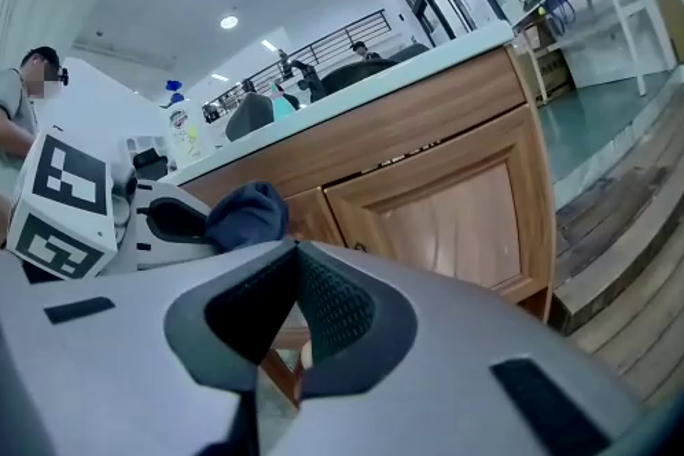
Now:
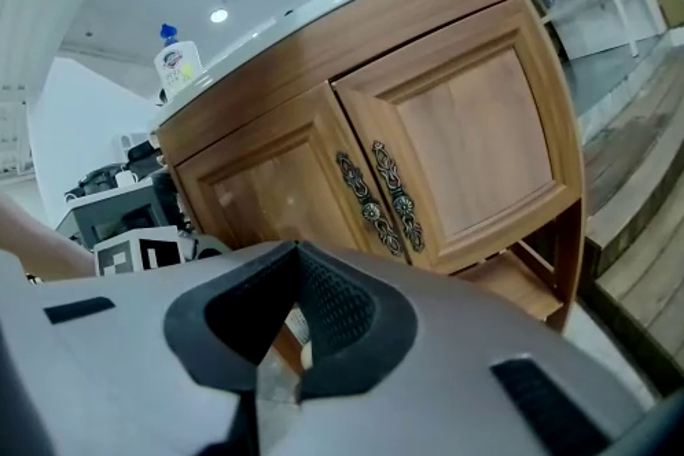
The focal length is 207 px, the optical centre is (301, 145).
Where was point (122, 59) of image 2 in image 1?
[132, 61]
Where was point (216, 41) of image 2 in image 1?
[225, 47]
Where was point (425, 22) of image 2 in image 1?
[421, 138]
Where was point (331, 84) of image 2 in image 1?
[324, 191]
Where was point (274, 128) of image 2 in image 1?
hidden
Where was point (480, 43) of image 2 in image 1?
[472, 161]
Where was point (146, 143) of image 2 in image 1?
[151, 150]
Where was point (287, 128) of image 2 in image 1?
hidden
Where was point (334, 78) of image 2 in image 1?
[327, 185]
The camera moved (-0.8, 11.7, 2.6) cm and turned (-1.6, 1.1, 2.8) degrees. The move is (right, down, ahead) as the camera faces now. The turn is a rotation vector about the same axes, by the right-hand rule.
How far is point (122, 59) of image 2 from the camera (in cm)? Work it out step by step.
Match in image 1: (132, 61)
Lens distortion: too large to triangulate
Estimated depth ≈ 445.9 cm
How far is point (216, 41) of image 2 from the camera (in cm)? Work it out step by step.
Match in image 1: (225, 47)
Lens distortion: too large to triangulate
Estimated depth ≈ 567.3 cm
